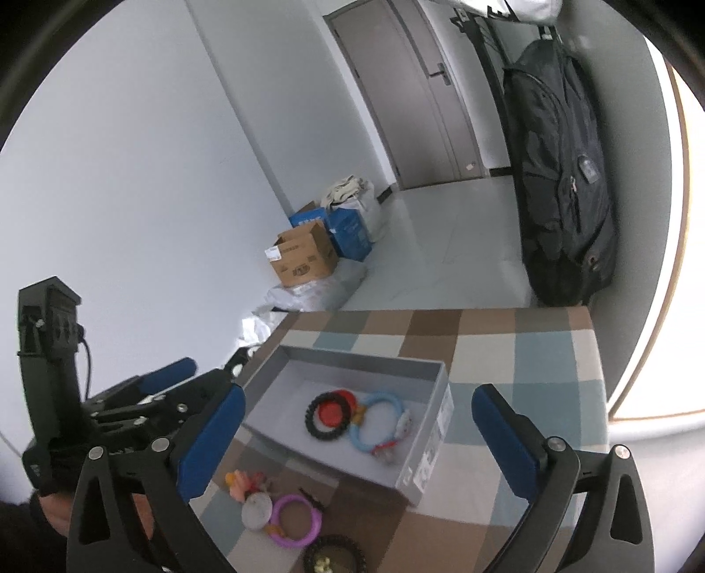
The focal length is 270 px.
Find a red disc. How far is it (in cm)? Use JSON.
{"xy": [329, 411], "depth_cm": 25.6}
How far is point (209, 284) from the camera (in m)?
1.019
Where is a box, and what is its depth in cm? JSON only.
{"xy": [302, 255], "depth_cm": 115.9}
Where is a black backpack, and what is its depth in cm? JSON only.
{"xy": [564, 198], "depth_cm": 27.0}
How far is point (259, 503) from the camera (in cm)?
18.9
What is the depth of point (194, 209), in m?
0.930
